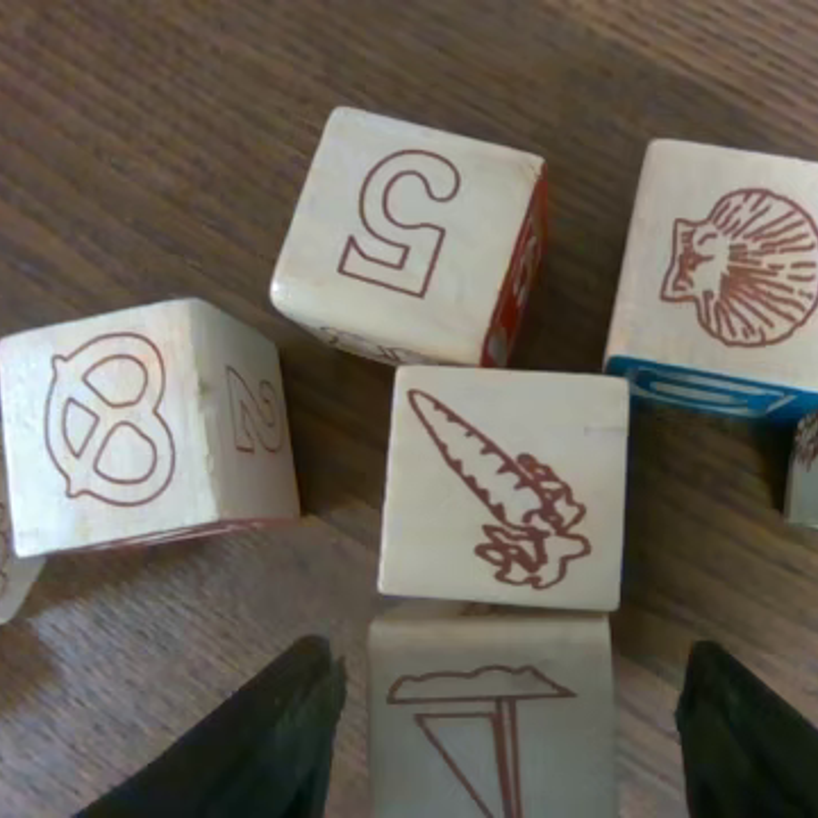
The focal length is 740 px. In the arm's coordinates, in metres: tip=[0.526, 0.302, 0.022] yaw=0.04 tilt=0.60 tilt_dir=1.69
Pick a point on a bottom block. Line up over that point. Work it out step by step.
Bottom block: at (494, 712)
Where the gripper would land: (503, 676)
Gap right in the image ≈ 0.000 m
Gap up in the image ≈ -0.002 m
Image right, in the arm's axes = (cos(yaw), sin(yaw)) = (cos(0.04), sin(0.04)) = (0.999, 0.040)
Image up, in the arm's axes = (-sin(yaw), cos(yaw)) = (-0.040, 0.999)
Move = gap right × image right + gap up × image up = 0.000 × (0.999, 0.040) + (-0.002) × (-0.040, 0.999) = (0.000, -0.002) m
Goal = tip + move = (0.526, 0.302) + (0.000, -0.002) = (0.526, 0.300) m
Length of the move = √(0.000² + (-0.002)²) = 0.002 m
Lined up before the move (within 0.02 m)? 0.002 < 0.02, so yes
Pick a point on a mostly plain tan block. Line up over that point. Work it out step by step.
Mostly plain tan block: at (151, 457)
Where the gripper would land: (503, 676)
Gap right in the image ≈ -0.046 m
Gap up in the image ≈ 0.028 m
Image right, in the arm's axes = (cos(yaw), sin(yaw)) = (cos(0.04), sin(0.04)) = (0.999, 0.040)
Image up, in the arm's axes = (-sin(yaw), cos(yaw)) = (-0.040, 0.999)
Move = gap right × image right + gap up × image up = -0.046 × (0.999, 0.040) + 0.028 × (-0.040, 0.999) = (-0.047, 0.026) m
Goal = tip + move = (0.526, 0.302) + (-0.047, 0.026) = (0.479, 0.328) m
Length of the move = √((-0.047)² + 0.026²) = 0.054 m
Lined up before the move (within 0.02 m)? 0.054 ≥ 0.02, so no
